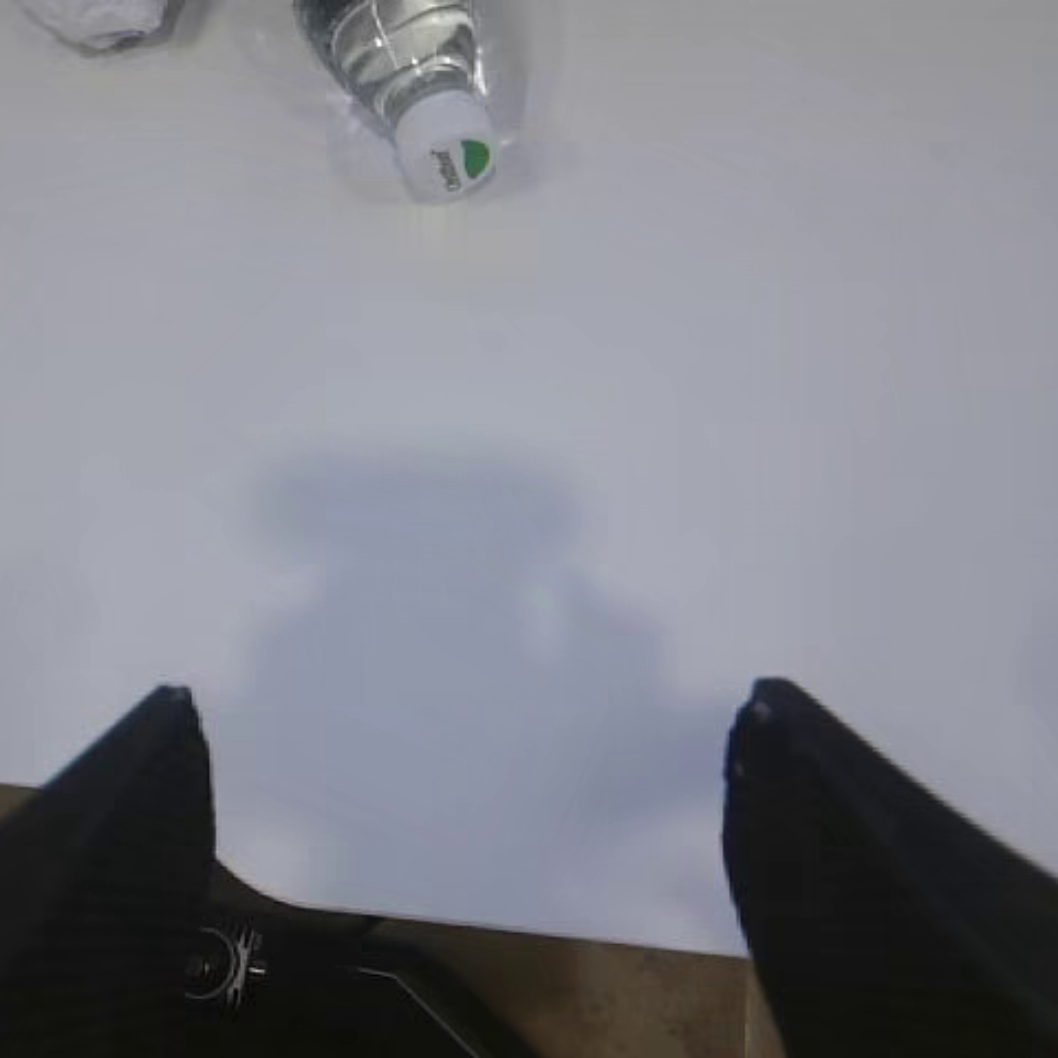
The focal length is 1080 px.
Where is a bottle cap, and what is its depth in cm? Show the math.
Position in the image: (446, 137)
Edge pixels: (424, 100), (469, 191)
Apparent size = sqrt((469 - 424)^2 + (191 - 100)^2) = 102 px
Actual size: about 3.4 cm
Distance from the camera = focal length * actual size / apparent size = 1080 * 3.4 / 102 = 36.0 cm
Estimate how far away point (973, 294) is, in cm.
34.7
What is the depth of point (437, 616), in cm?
33.1
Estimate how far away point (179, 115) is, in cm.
40.8
